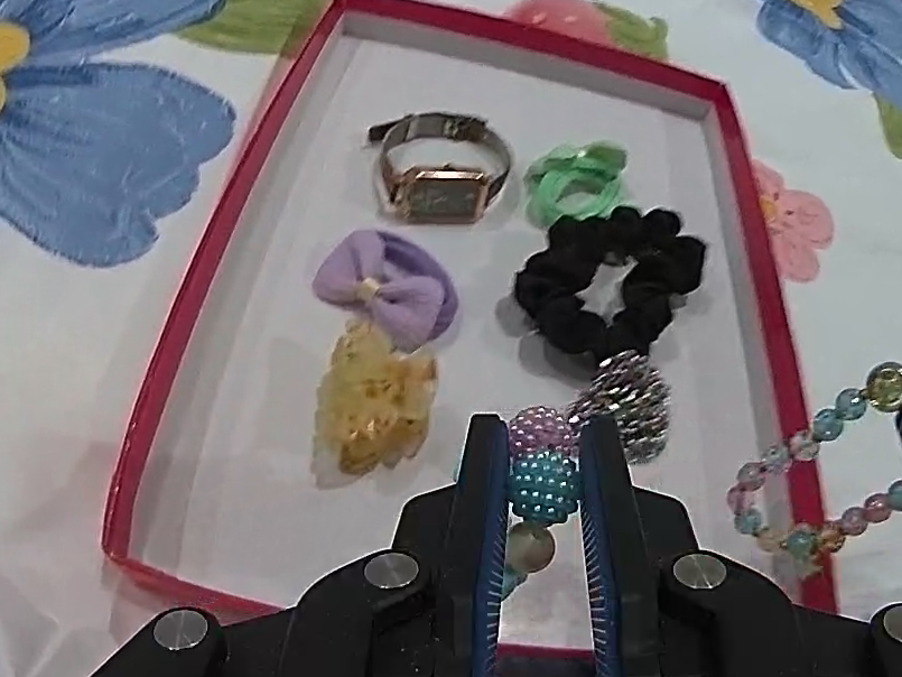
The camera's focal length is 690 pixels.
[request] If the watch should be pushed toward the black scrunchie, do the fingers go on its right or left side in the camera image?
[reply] left
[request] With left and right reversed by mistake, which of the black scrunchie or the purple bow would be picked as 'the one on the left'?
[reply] the black scrunchie
